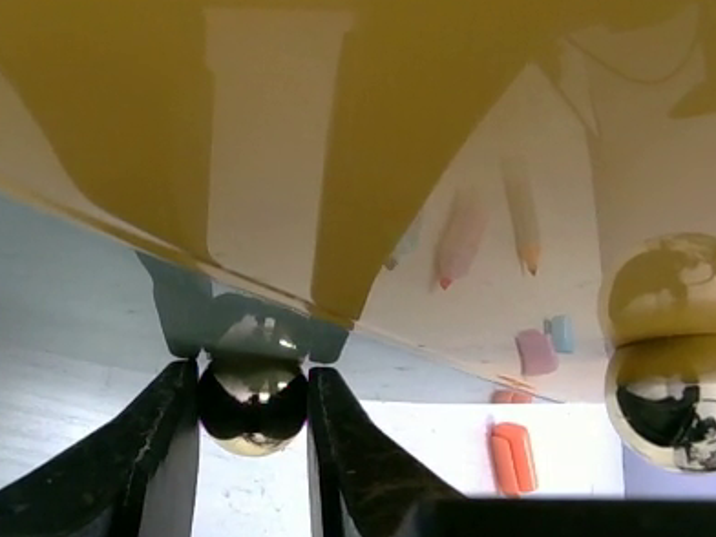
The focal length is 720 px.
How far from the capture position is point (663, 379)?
10.5 centimetres

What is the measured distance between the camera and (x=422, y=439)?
1.161 feet

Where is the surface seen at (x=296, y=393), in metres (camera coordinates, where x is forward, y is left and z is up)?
(0.139, 0.012, -0.025)

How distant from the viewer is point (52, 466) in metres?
0.087

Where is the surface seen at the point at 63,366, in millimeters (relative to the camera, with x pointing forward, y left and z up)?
(171, 73, -24)

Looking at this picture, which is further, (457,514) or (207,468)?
(207,468)

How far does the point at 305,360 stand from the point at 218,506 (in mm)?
98

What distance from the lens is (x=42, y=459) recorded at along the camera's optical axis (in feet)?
0.531

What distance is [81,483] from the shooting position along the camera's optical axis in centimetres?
8.1

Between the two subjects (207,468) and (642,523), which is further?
(207,468)

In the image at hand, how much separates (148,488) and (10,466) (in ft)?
0.291

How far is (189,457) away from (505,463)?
1.132 feet

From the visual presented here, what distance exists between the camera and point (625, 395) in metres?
0.110

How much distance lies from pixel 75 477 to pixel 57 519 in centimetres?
1.6

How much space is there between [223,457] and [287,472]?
0.036m

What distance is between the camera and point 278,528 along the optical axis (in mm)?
242

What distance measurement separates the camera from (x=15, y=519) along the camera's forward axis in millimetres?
67

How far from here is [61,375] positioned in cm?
17.0

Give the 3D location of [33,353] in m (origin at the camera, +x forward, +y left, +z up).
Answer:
(0.163, 0.077, -0.020)

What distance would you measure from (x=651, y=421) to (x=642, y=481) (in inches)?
32.50
